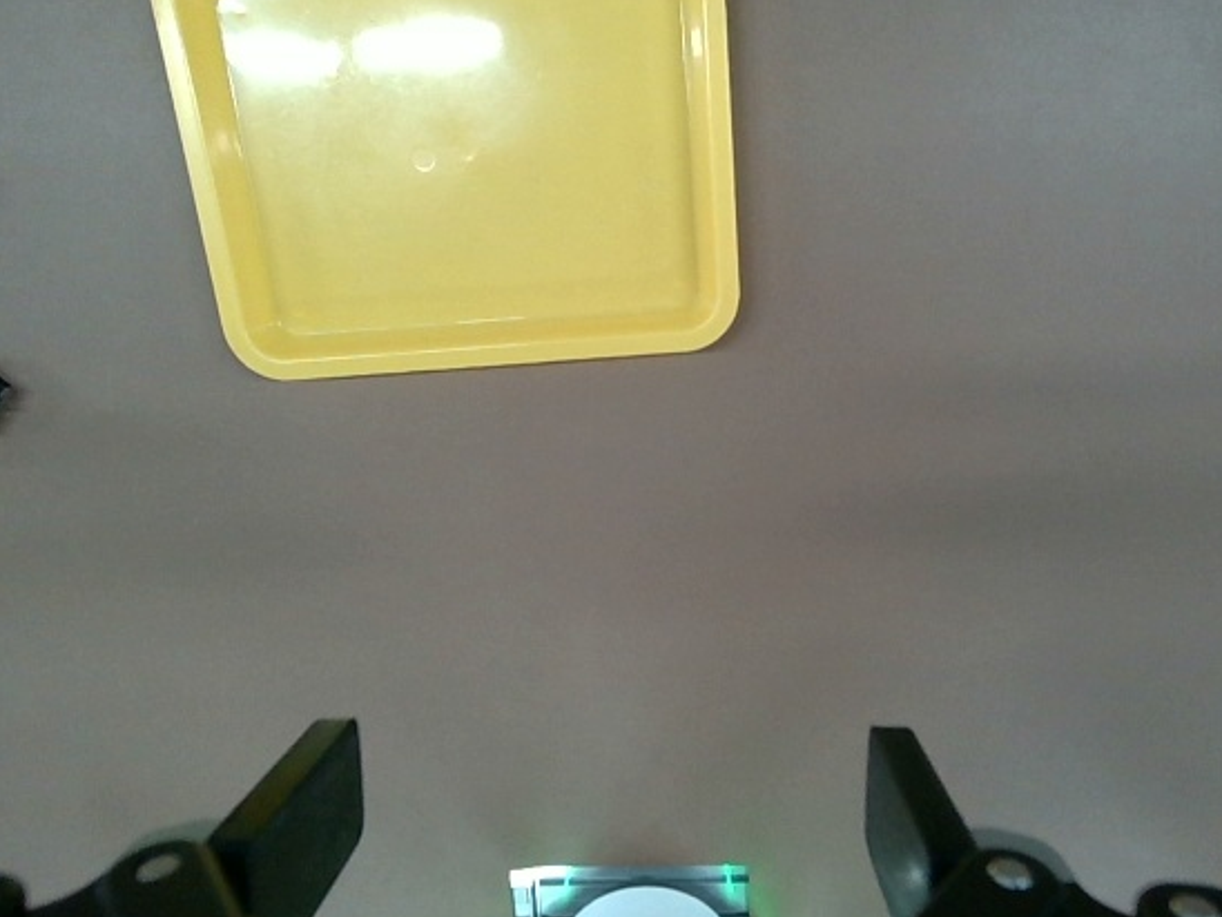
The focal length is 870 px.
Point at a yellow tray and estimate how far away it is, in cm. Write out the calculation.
Pixel: (458, 128)
Endpoints: (188, 158), (731, 119)
Size in the image = √((731 − 188)² + (158 − 119)²) = 544 px
Real size ≈ 33.2 cm
Depth = focal length × real size ÷ size in the image = 870 × 33.2 ÷ 544 = 53.1 cm
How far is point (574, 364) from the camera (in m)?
0.59
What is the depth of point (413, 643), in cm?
65.0
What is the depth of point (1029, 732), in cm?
67.7
